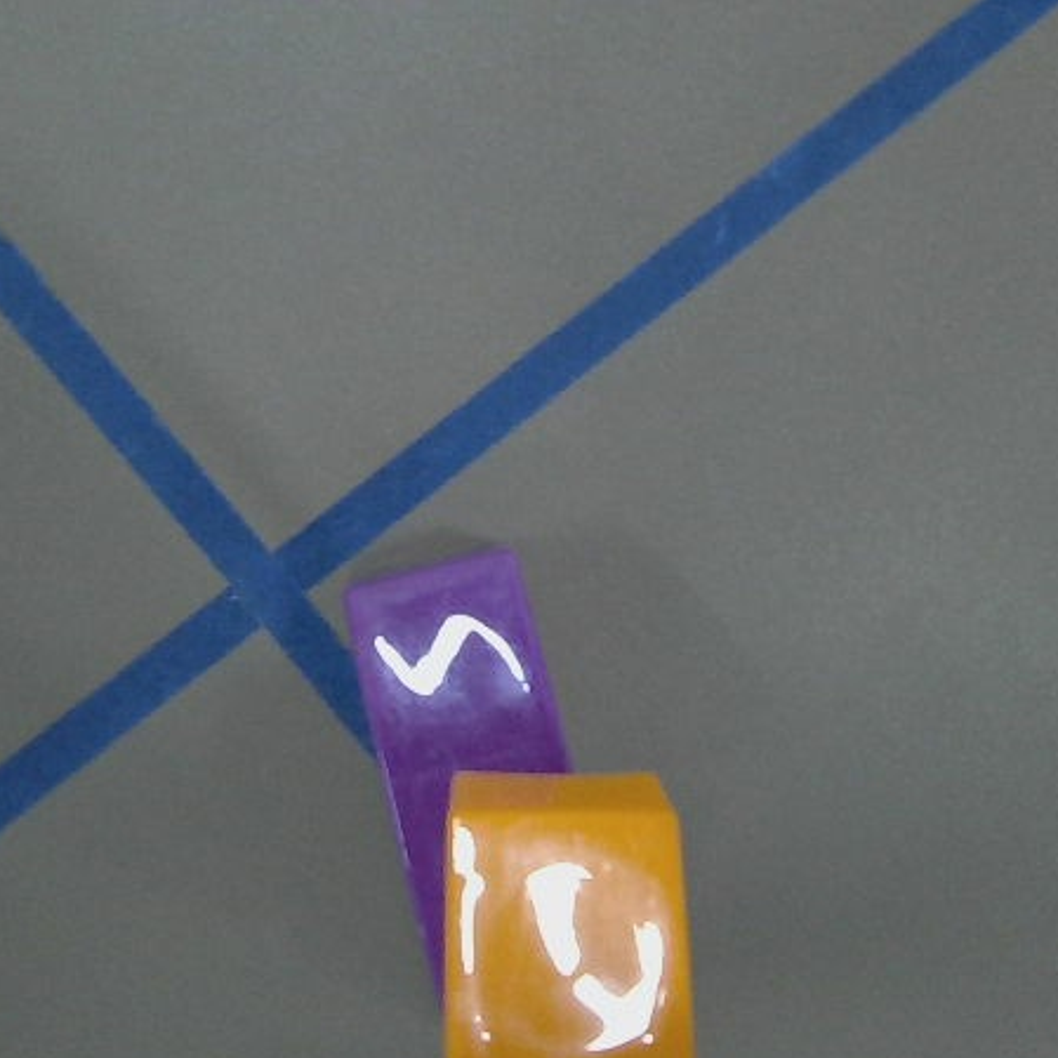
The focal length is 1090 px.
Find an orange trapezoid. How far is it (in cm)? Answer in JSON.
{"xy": [564, 939], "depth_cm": 14.2}
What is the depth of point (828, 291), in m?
0.21
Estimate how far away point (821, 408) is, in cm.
20.8
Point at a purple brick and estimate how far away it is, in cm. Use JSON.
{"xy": [451, 689], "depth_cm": 18.4}
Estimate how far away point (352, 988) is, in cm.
21.3
